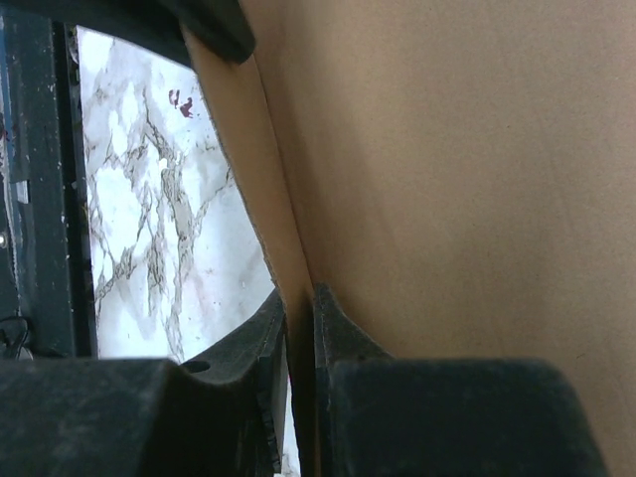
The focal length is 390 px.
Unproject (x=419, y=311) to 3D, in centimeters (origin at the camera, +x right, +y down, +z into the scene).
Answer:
(3.7, 2.6, 14.6)

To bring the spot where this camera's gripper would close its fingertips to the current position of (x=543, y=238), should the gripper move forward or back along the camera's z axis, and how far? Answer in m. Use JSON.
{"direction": "back", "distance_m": 0.024}

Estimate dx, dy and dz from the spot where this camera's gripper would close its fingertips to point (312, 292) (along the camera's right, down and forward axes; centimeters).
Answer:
(0.2, 0.1, 1.0)

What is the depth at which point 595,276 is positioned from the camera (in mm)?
119

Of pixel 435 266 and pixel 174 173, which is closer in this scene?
pixel 435 266

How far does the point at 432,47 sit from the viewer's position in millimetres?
137

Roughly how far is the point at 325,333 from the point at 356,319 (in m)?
0.066

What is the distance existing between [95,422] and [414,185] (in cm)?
12.9

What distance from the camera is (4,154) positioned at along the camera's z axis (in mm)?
294

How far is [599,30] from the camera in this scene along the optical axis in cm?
11.4

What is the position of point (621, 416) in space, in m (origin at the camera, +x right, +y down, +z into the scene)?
(0.092, 0.054, 0.118)

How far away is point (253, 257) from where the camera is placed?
186mm

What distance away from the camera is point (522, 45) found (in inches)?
4.86

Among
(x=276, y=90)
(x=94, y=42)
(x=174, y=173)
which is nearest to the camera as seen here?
(x=276, y=90)

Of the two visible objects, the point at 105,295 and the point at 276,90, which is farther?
the point at 105,295

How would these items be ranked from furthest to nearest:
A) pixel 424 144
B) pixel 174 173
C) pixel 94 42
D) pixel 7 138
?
pixel 7 138 > pixel 94 42 > pixel 174 173 > pixel 424 144

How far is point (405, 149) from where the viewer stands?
14.4cm

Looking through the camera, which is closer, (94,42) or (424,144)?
(424,144)

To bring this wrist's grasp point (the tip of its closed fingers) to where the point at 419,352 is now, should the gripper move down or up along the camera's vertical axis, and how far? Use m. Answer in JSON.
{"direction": "down", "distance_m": 0.022}

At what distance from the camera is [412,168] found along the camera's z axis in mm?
143

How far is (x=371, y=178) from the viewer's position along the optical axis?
15.1 cm

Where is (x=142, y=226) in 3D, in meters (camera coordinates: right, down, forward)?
(-0.103, -0.009, 0.223)

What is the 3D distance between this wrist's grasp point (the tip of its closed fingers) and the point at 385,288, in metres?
0.031

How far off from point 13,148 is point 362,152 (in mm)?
284

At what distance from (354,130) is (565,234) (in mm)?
82

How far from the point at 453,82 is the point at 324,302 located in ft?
0.287

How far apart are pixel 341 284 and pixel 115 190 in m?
0.159
